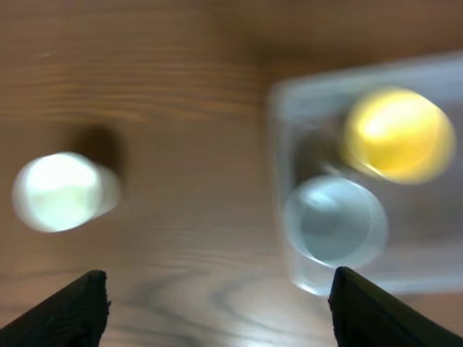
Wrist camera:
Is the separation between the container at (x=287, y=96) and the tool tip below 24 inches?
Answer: yes
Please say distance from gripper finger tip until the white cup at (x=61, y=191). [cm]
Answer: 28.2 centimetres
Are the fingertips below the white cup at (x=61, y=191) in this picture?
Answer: yes
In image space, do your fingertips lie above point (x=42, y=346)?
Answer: yes
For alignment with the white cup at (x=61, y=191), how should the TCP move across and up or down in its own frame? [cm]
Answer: 15.9 centimetres left and 8.8 centimetres down
